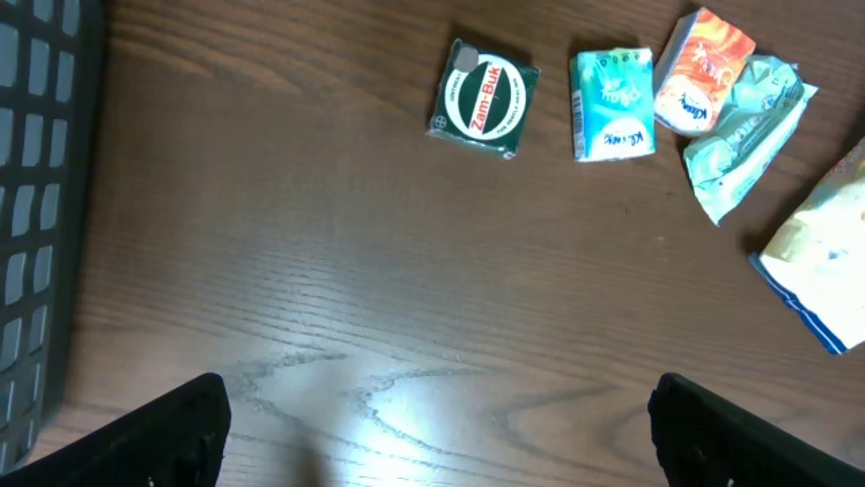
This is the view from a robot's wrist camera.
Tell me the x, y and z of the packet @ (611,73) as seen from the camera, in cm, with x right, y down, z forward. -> [12.0, -11.6, 29.8]
